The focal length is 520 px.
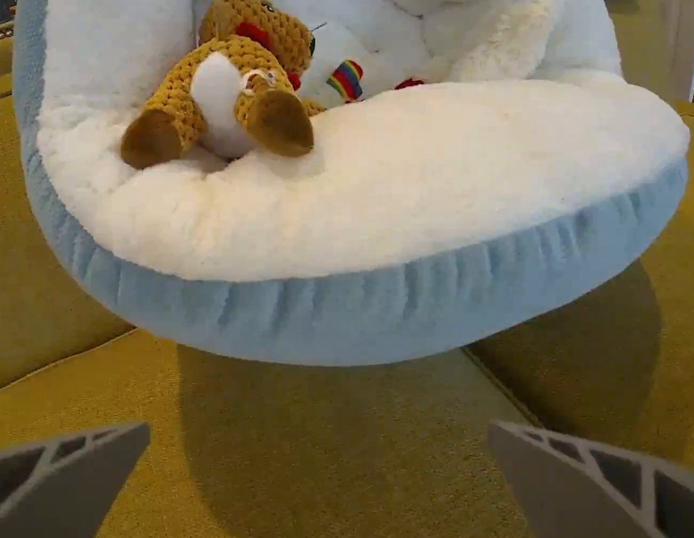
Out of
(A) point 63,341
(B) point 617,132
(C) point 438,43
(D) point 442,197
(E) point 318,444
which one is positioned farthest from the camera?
(C) point 438,43

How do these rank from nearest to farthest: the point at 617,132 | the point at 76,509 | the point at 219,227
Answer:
1. the point at 76,509
2. the point at 219,227
3. the point at 617,132

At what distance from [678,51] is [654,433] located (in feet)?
8.357

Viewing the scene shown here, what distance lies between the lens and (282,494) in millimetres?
304

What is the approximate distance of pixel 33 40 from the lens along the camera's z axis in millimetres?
250

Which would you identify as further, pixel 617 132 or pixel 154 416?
pixel 154 416

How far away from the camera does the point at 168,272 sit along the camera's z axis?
20.8 cm

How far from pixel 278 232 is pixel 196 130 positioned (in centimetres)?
8.2

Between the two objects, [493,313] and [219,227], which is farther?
[493,313]

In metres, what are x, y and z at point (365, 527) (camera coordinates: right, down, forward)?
(0.012, 0.146, 0.284)

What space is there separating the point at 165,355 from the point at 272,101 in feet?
0.878

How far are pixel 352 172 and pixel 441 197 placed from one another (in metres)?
0.041

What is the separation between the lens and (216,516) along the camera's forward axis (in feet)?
0.970

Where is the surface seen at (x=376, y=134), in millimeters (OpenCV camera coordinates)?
(15, -65, 251)

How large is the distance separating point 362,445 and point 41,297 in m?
0.346

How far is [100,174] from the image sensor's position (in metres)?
0.229

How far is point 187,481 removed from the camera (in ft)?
1.043

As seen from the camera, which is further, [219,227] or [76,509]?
[219,227]

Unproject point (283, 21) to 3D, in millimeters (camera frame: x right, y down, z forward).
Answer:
(-37, -153, 313)

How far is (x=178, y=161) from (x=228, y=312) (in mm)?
81

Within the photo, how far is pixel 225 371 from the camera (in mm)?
389

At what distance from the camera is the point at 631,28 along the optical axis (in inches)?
28.49

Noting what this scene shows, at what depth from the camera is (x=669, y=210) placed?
0.318 metres
